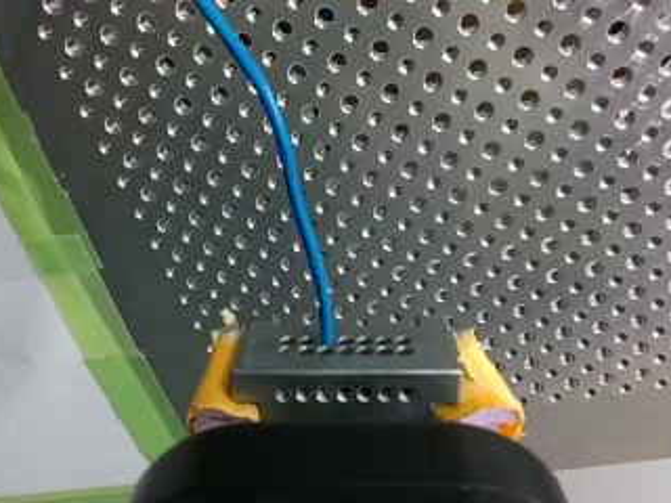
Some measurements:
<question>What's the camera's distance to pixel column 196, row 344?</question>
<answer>It's roughly 39.9 cm from the lens.</answer>
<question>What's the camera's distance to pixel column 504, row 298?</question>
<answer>It's roughly 35.6 cm from the lens.</answer>
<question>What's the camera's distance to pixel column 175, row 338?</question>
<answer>It's roughly 39.8 cm from the lens.</answer>
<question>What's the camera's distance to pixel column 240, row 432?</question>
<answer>It's roughly 8.4 cm from the lens.</answer>
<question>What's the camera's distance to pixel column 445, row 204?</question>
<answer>It's roughly 32.7 cm from the lens.</answer>
